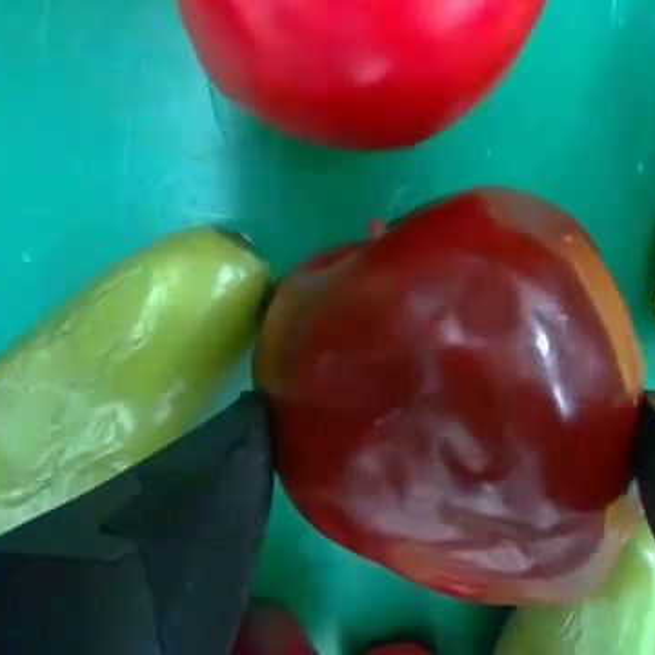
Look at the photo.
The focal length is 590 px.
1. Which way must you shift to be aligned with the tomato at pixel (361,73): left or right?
left
